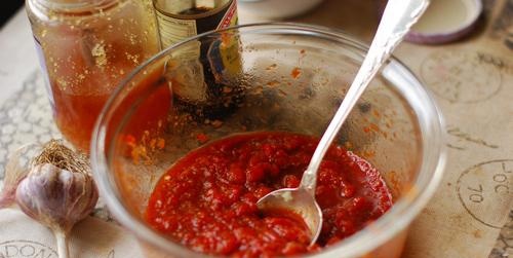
The distance from the camera to the spoon bowl located at (x=294, y=206) is 686 mm.
